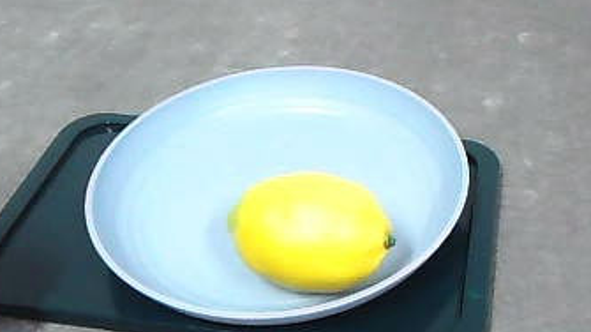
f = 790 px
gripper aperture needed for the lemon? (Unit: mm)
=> 73
